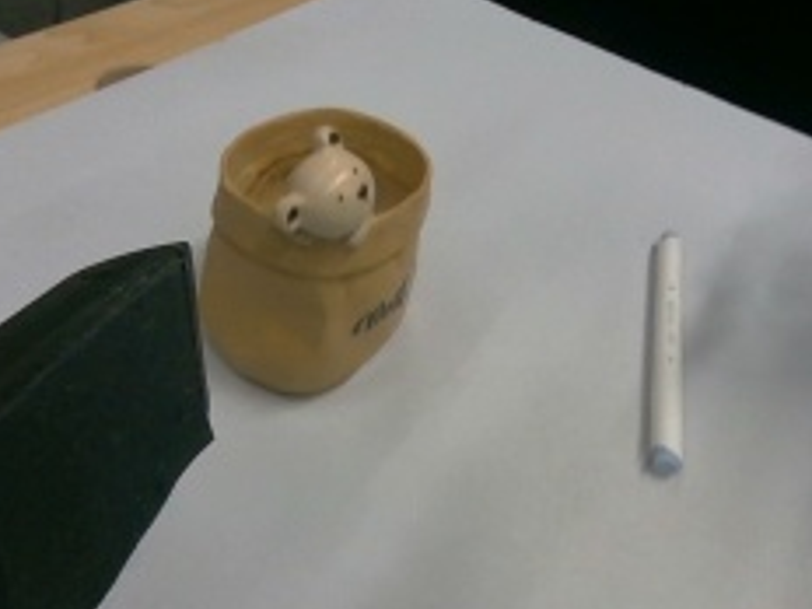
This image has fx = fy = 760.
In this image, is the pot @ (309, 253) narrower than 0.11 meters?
Yes.

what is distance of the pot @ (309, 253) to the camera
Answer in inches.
9.5 inches.

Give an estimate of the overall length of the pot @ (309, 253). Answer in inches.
4.3 inches.

